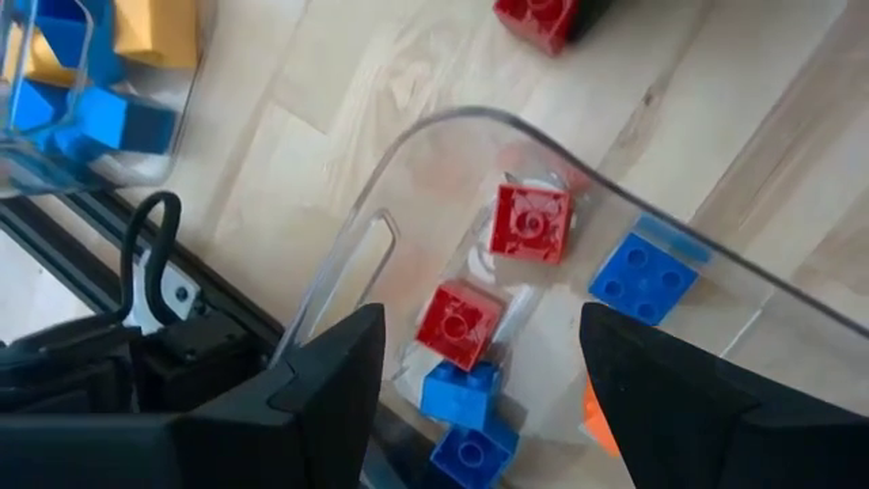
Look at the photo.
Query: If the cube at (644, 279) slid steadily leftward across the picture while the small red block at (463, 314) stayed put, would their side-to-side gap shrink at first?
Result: yes
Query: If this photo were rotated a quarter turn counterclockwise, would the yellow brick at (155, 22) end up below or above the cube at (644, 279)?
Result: below
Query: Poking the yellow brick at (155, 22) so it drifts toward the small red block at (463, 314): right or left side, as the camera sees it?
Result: left
